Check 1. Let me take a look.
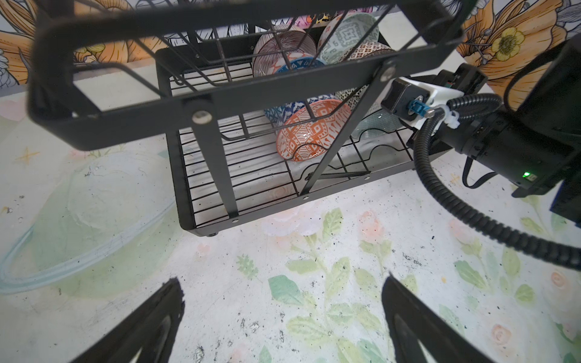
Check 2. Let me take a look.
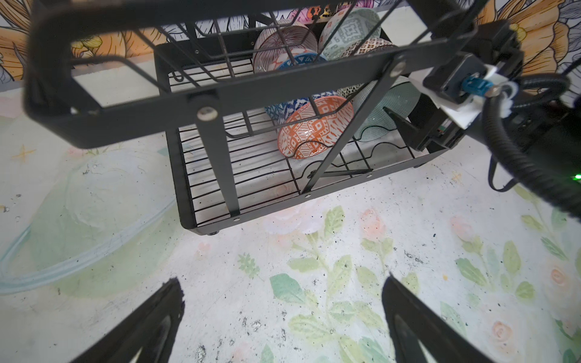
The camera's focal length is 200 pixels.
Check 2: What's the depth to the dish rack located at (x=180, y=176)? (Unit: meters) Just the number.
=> 0.271
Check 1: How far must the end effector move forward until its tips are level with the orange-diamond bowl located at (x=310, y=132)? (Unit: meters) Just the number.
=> 0.281
